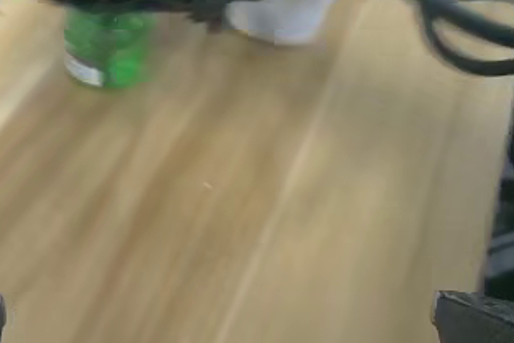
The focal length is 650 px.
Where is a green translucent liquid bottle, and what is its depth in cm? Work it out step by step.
Location: (109, 45)
Edge pixels: (67, 48), (149, 52)
Span in the image = √((149 - 67)² + (52 - 48)²) = 82 px
Physical span ≈ 4.1 cm
Distance = focal length · physical span / span in the image = 650 · 4.1 / 82 = 32.5 cm
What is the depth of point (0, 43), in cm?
35.4
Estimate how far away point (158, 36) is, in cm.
36.7
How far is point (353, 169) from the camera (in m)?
0.330
